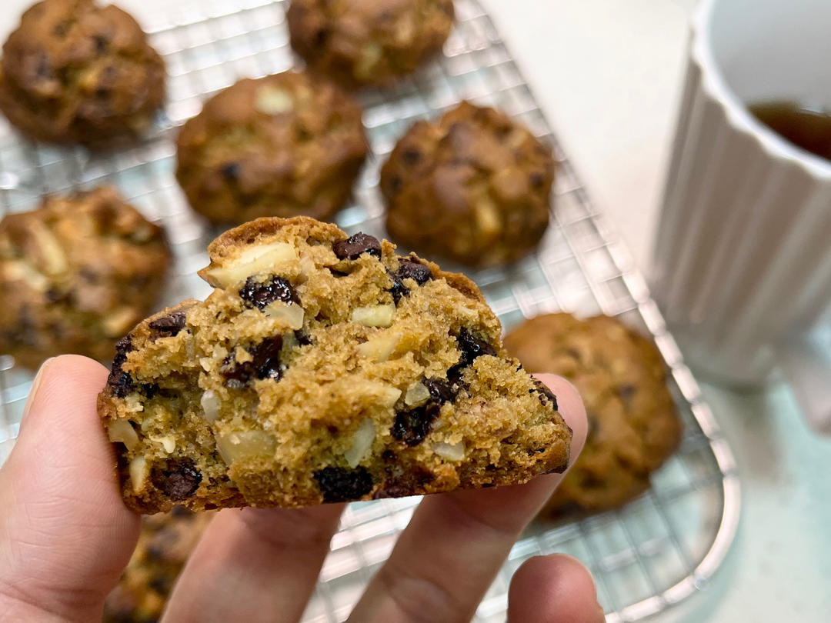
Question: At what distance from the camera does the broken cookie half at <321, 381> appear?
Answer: 16.3 cm

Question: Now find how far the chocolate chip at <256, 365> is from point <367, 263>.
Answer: 2.3 cm

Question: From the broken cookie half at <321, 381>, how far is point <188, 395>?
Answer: 2.3 cm

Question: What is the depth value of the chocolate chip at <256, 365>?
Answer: 16.3 cm

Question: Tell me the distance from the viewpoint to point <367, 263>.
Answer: 17.2 cm

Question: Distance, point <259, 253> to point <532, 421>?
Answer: 4.7 cm

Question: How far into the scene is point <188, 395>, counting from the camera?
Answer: 17.1 cm

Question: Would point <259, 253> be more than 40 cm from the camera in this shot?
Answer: no

